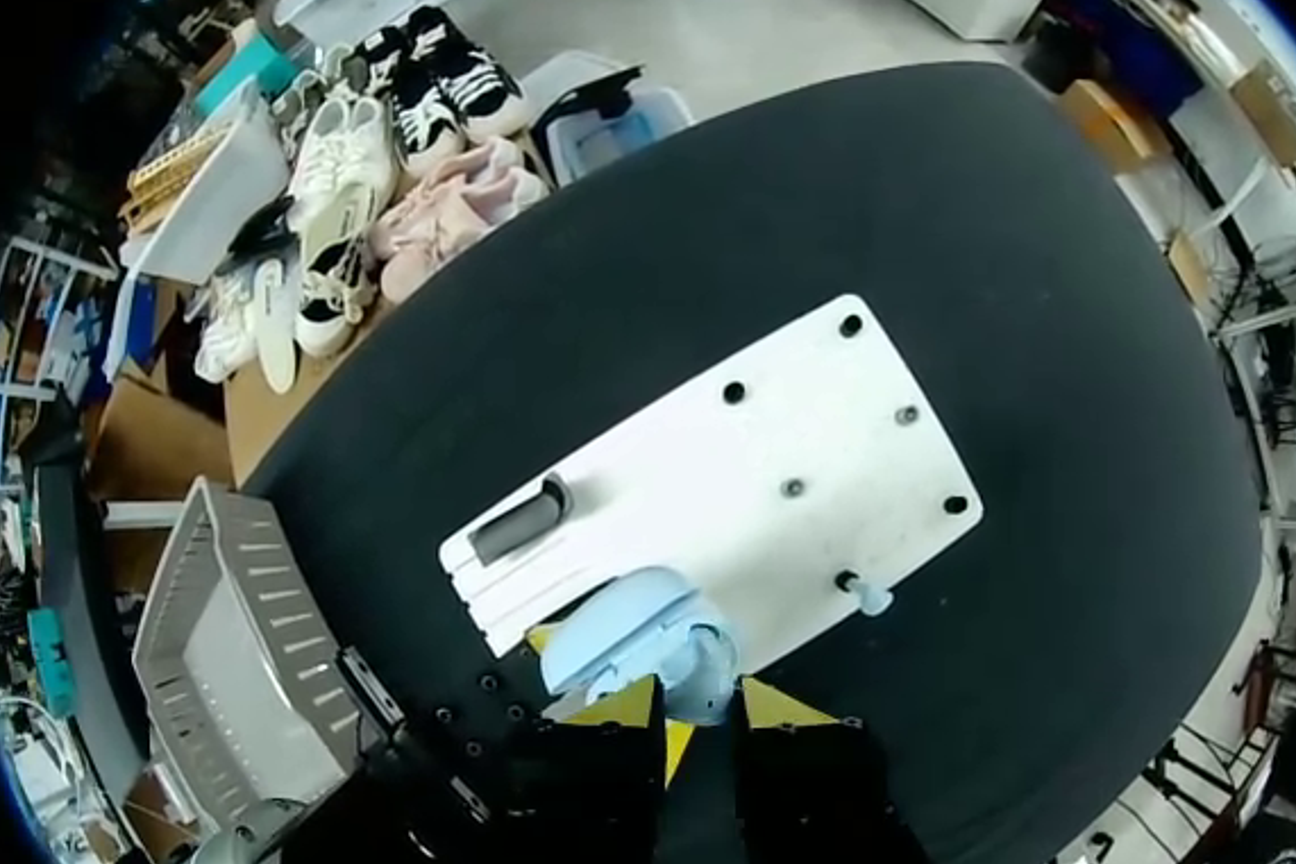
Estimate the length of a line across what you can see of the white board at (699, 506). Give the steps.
Actual size ≈ 15.8 cm
Edges: (642, 412), (788, 652)
Size in the image = sqrt((788 - 642)^2 + (652 - 412)^2) = 281 px
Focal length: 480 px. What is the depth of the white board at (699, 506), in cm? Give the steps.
Depth = focal length * actual size / size in the image = 480 * 15.8 / 281 = 27.0 cm
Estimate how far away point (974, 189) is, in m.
0.264
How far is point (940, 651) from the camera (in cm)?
26.7
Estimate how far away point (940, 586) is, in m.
0.266
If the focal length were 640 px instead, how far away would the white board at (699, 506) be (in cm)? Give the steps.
Depth = focal length * actual size / size in the image = 640 * 15.8 / 281 = 36.0 cm
